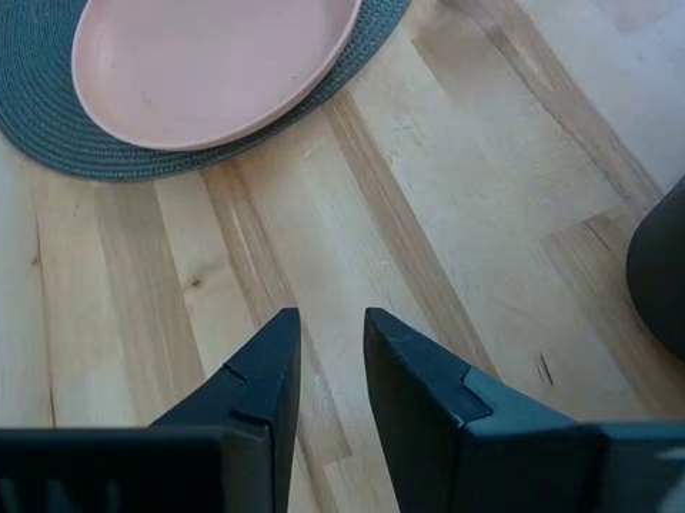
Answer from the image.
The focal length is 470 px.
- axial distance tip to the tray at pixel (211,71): 21.1 cm
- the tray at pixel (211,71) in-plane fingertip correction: 6.5 cm left, then 6.2 cm up
